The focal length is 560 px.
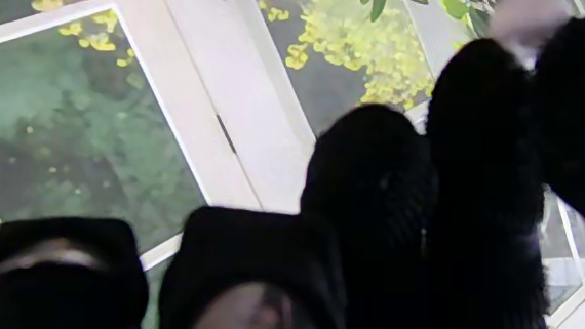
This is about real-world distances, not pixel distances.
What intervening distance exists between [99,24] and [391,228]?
446mm

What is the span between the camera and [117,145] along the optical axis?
1.537ft

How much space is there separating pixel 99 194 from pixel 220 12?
20.4 cm

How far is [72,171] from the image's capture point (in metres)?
0.445

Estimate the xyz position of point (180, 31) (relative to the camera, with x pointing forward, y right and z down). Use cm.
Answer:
(50.7, -10.1, -12.1)

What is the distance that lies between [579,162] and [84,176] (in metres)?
0.431

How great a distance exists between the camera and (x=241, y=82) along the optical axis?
0.540 m

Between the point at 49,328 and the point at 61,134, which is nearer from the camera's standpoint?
the point at 49,328

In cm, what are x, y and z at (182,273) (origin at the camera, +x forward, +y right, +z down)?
(6.3, -1.2, 1.2)

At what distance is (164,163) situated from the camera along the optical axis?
49.1 cm

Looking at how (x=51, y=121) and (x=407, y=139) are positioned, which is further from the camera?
(x=51, y=121)

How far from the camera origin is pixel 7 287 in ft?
0.212

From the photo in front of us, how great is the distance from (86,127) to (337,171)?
1.357 feet

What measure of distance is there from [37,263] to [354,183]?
0.042m

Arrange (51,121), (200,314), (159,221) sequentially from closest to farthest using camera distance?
1. (200,314)
2. (51,121)
3. (159,221)

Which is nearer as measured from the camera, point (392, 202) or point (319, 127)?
point (392, 202)

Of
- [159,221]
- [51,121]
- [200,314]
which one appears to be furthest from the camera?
[159,221]

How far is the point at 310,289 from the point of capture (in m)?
0.062

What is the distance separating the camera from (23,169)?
16.70 inches

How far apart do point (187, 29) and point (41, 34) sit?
12.5 centimetres

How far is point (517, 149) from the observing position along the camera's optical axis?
0.088m

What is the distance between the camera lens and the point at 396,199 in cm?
8.0

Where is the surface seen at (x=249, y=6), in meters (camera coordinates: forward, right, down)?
(0.547, -0.041, -0.154)
